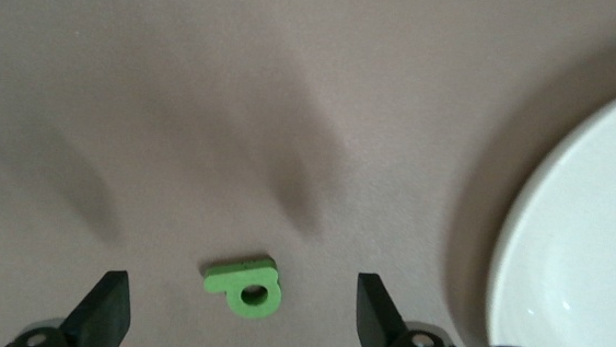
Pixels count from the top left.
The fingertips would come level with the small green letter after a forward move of 0.013 m.
